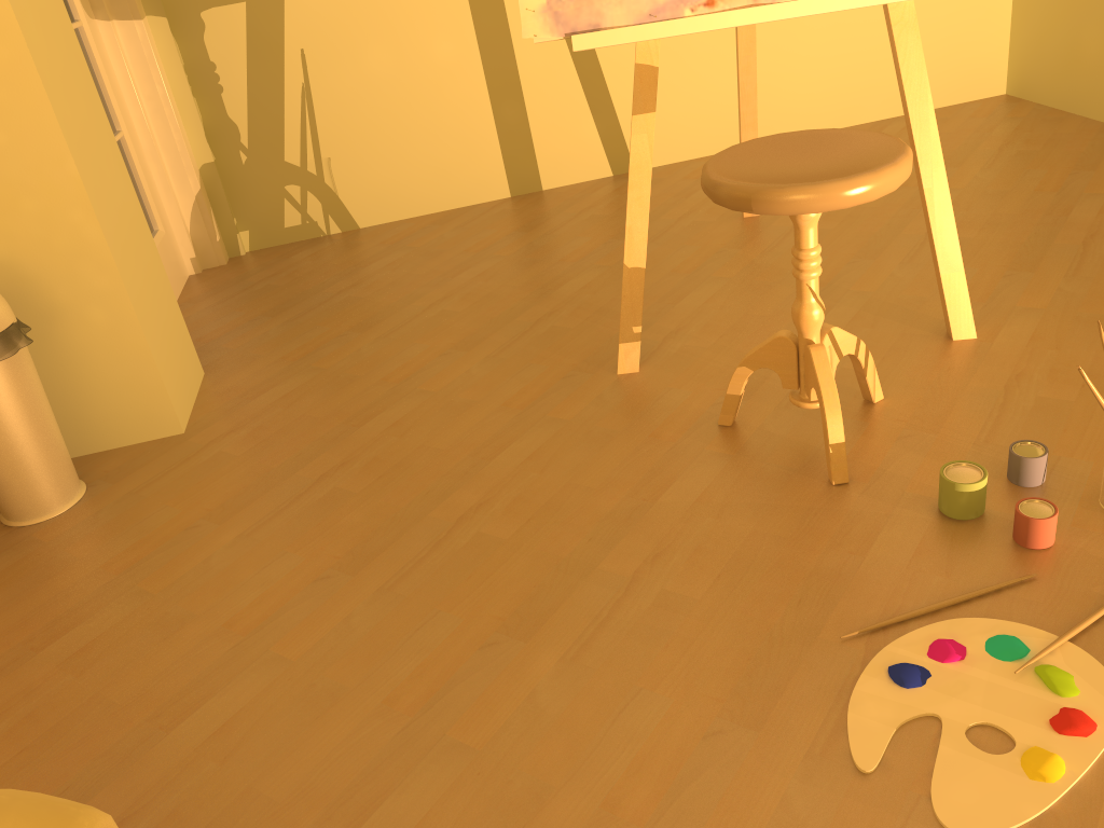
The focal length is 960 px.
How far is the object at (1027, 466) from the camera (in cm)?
163.5
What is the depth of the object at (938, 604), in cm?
141.4
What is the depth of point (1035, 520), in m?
1.469
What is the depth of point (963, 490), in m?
1.552
